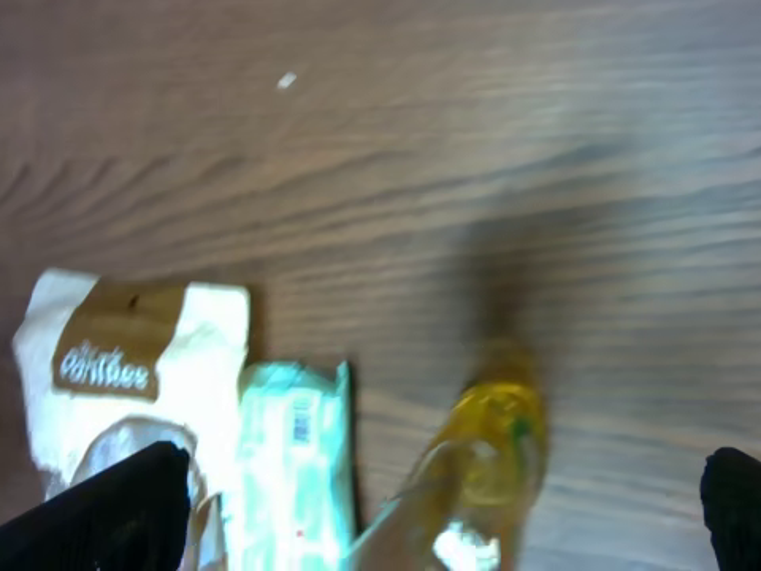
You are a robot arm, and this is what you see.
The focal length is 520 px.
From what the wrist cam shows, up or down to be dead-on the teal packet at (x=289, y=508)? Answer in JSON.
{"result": "down"}
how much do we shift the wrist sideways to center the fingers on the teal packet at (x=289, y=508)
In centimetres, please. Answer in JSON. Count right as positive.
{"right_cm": -8.4}
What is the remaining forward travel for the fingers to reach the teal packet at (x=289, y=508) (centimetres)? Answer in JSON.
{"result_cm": 11.2}
